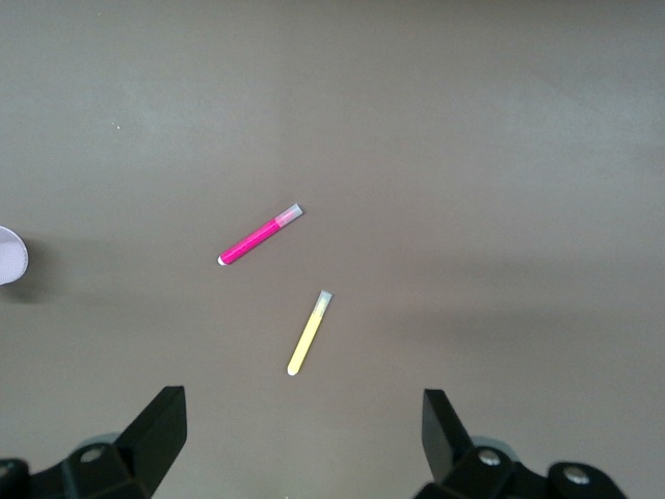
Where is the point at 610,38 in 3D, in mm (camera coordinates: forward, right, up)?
(502, 347, 267)

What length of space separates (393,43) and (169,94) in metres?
0.293

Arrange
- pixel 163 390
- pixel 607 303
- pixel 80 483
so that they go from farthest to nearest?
1. pixel 607 303
2. pixel 163 390
3. pixel 80 483

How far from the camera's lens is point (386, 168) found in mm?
533

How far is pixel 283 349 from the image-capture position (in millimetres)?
581

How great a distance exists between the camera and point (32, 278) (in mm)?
563

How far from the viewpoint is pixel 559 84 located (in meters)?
0.512

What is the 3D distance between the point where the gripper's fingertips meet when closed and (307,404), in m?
0.467

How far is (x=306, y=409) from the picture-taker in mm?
599

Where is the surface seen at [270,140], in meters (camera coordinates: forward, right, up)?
(0.527, -0.084, 0.145)

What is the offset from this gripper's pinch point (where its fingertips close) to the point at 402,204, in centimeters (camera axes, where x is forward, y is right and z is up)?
(37.8, 10.2, 12.3)

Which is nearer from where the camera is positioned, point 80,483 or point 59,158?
point 80,483

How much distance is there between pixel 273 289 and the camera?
1.851 ft

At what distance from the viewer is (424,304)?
56.7 centimetres

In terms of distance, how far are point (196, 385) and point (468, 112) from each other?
53.9 centimetres

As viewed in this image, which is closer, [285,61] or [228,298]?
[285,61]

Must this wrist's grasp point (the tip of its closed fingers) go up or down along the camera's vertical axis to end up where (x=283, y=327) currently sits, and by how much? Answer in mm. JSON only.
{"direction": "down", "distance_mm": 50}

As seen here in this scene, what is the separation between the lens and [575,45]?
0.503 m

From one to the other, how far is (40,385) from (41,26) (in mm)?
496

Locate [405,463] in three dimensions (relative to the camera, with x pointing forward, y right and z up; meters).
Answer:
(0.615, 0.109, -0.326)

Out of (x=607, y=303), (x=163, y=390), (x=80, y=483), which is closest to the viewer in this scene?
(x=80, y=483)

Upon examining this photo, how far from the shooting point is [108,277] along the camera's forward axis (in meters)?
0.562

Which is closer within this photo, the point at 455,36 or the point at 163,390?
the point at 163,390

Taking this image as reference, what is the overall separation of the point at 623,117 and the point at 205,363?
0.663 meters

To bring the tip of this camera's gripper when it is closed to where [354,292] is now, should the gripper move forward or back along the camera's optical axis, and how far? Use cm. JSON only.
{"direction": "forward", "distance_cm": 40.1}

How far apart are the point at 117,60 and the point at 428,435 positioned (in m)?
0.573

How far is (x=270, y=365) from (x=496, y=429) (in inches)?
13.92
